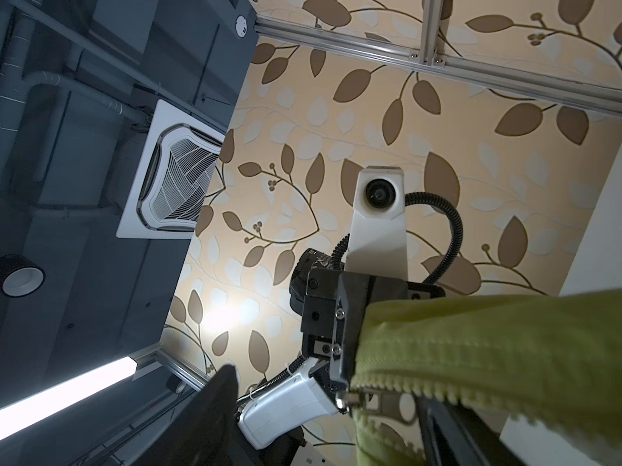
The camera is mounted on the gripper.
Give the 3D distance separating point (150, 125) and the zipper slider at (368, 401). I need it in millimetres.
Close to 2245 millimetres.
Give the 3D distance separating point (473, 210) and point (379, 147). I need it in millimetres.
Close to 275 millimetres.
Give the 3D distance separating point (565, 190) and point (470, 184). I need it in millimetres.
Close to 191 millimetres.
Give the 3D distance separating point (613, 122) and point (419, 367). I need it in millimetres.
Close to 796 millimetres.
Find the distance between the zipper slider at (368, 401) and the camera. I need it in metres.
I'd say 0.107 metres.
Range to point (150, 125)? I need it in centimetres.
I'd estimate 188.2 centimetres.
